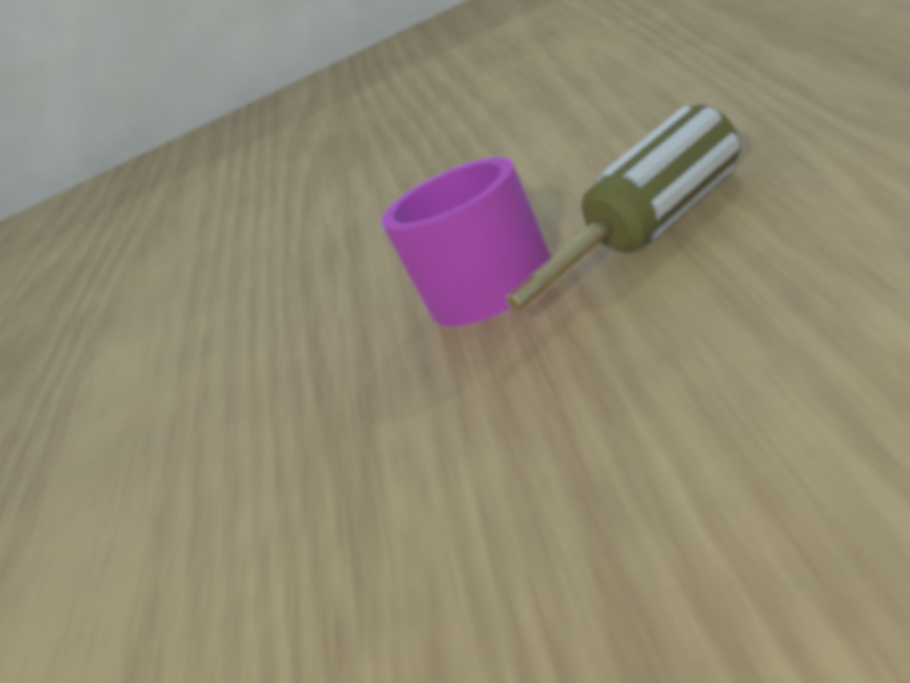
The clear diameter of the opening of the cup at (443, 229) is 1.4 inches.
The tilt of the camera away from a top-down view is 68 deg.
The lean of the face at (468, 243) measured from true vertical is 1 deg.
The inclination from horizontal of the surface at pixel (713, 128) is 67 deg.
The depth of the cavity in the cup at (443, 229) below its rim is 1.3 inches.
